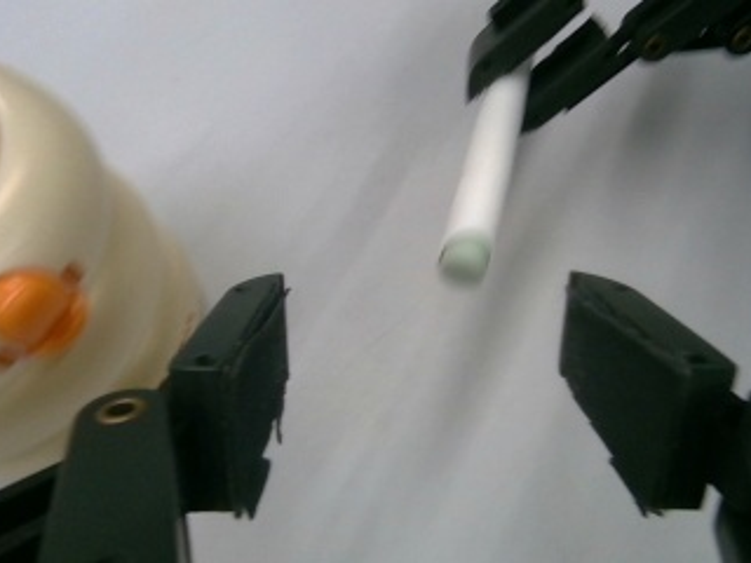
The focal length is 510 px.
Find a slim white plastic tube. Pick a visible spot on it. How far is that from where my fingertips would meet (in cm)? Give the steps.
Where the fingertips would meet: pixel (417, 315), depth ≈ 11.4 cm
Slim white plastic tube: pixel (475, 216), depth ≈ 13.5 cm
Forward = object depth − fingertip depth = 13.5 − 11.4 = 2.1 cm
Right of the fingertips ≈ 1.7 cm
Down from the fingertips ≈ -2.5 cm
Straight-line distance = √(forward² + right² + down²) = √(2.1² + 1.7² + (-2.5)²) = 3.7 cm
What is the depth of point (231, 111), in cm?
24.7
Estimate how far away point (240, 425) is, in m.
0.073
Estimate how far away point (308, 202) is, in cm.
22.2
